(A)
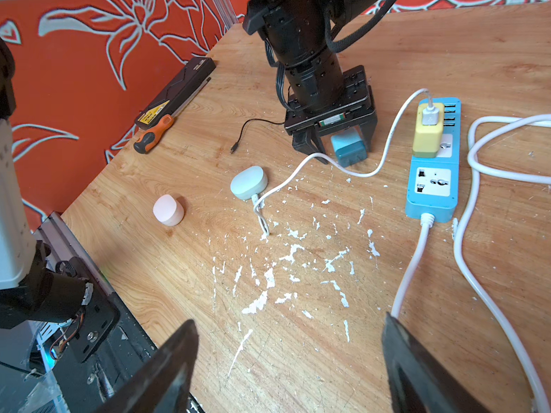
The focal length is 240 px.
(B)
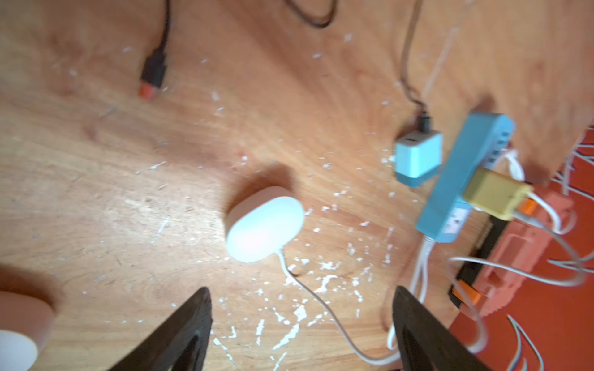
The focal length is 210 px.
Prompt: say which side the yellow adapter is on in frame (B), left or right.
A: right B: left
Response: A

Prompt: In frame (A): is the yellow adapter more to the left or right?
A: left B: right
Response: B

